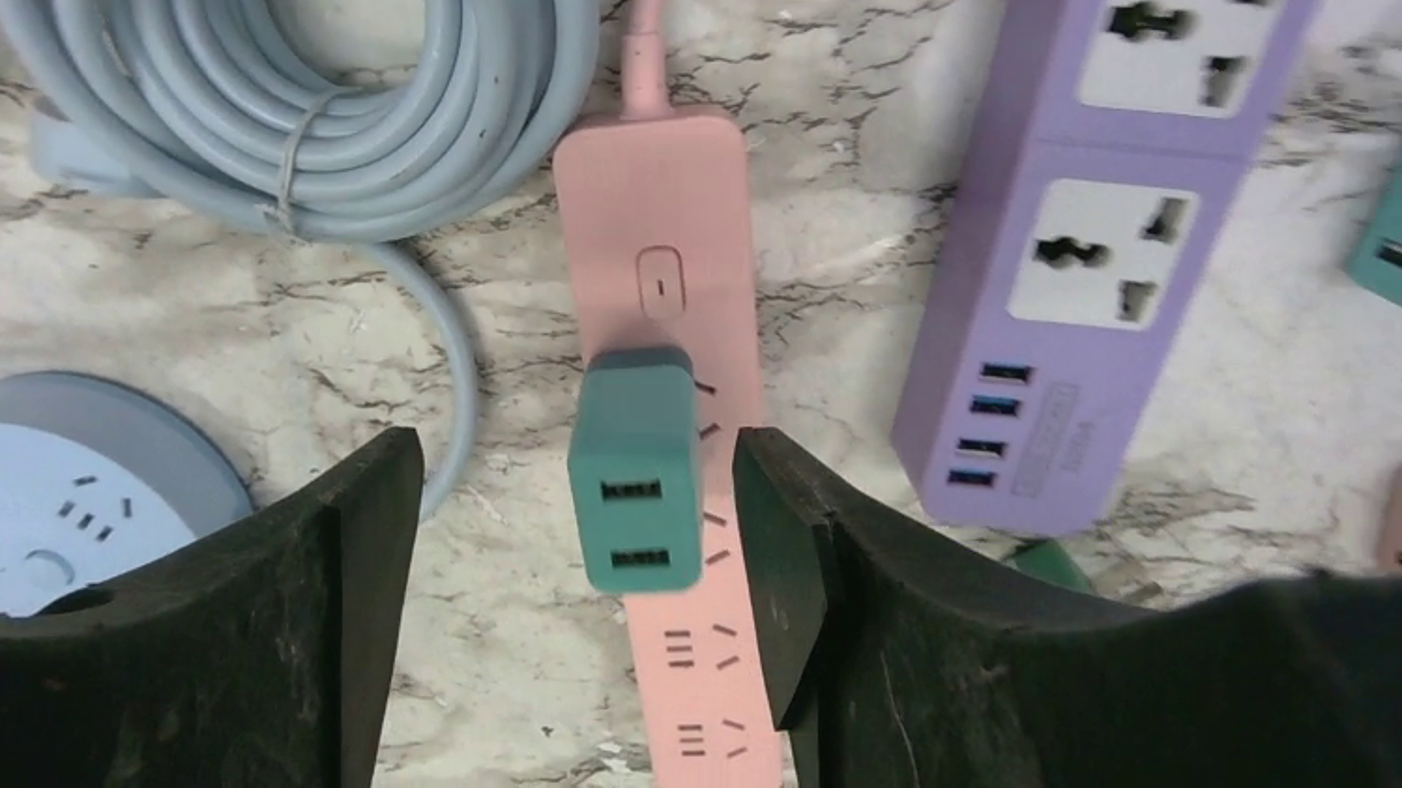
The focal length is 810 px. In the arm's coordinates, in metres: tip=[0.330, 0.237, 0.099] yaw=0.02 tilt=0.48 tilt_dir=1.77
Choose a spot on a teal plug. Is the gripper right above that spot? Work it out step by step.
Teal plug: pixel (637, 440)
Going straight down, the gripper lands at: (608, 327)
Offset right in the image ~ 0.010 m
Offset up in the image ~ -0.007 m
Image right, in the arm's axes = (cos(yaw), sin(yaw)) = (cos(0.02), sin(0.02)) = (1.000, 0.020)
Image up, in the arm's axes = (-sin(yaw), cos(yaw)) = (-0.020, 1.000)
Move = offset right * image right + offset up * image up = 0.010 * (1.000, 0.020) + (-0.007) * (-0.020, 1.000) = (0.010, -0.007) m
Target = tip + move = (0.330, 0.237) + (0.010, -0.007) = (0.340, 0.230) m
Length of the move = sqrt(0.010**2 + (-0.007)**2) = 0.012 m
Lined up (within 0.02 m)? 0.012 < 0.02, so yes
